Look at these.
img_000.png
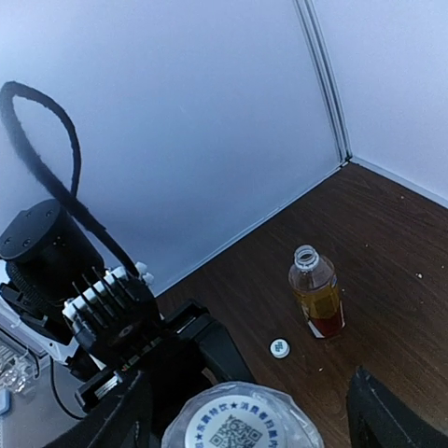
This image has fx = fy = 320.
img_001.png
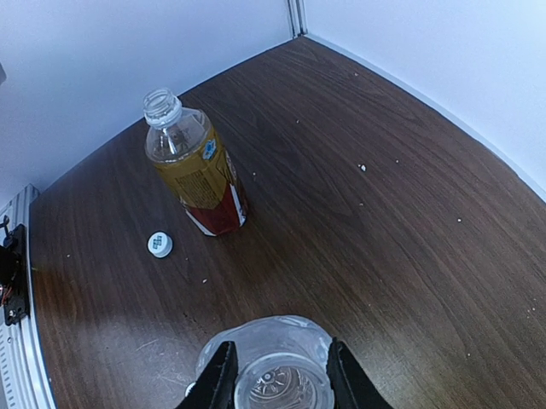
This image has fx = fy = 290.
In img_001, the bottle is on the left.
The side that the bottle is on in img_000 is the right.
